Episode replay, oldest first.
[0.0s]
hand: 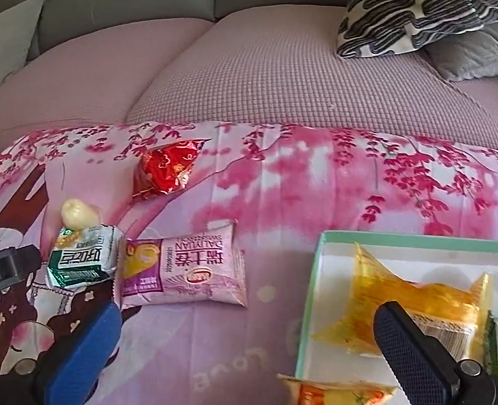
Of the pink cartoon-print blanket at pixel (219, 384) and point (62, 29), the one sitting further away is point (62, 29).
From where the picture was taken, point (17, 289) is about 0.24 m away.
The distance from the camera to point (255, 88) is 0.41 m.
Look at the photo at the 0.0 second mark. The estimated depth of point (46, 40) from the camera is 0.88 m.
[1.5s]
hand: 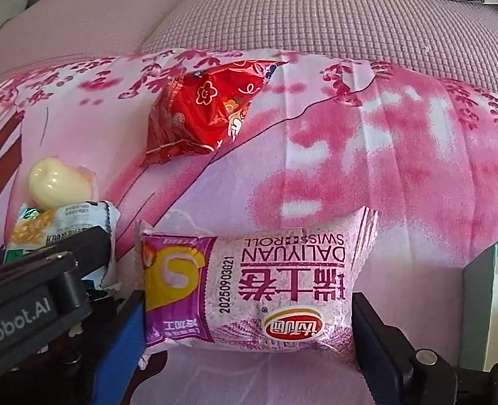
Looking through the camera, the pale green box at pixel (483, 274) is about 0.10 m away.
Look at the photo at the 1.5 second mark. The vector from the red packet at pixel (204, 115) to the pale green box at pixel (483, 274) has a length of 0.15 m.
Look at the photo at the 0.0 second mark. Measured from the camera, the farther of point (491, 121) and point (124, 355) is point (491, 121).
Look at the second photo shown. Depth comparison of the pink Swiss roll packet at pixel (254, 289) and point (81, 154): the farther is point (81, 154).
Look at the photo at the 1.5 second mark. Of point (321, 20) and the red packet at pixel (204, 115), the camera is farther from point (321, 20).
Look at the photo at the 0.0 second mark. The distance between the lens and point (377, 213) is 0.25 m.
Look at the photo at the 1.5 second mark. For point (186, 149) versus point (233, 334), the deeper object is point (186, 149).
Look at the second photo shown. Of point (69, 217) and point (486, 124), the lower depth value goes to point (69, 217).
